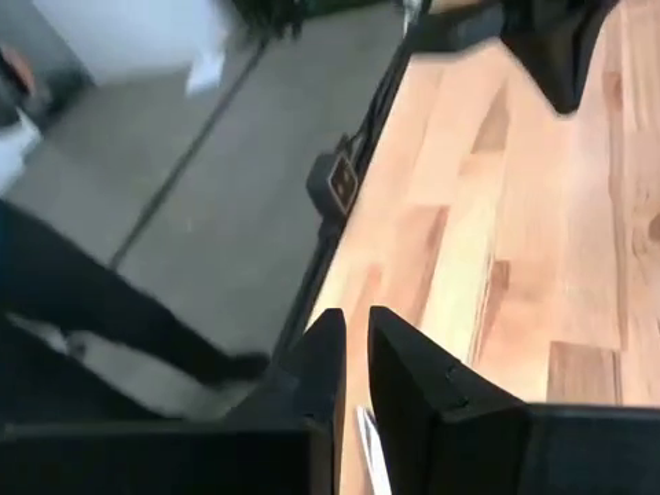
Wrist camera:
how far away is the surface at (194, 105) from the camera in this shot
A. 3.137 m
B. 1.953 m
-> A.
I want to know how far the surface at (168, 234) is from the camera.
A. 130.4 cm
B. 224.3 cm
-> B.
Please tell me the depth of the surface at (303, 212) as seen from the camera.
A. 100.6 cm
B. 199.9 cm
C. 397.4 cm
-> B.
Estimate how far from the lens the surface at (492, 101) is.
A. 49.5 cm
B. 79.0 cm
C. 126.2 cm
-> A.
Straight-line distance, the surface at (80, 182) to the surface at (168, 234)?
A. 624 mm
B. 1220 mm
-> B.
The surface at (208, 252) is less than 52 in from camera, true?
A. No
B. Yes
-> A.
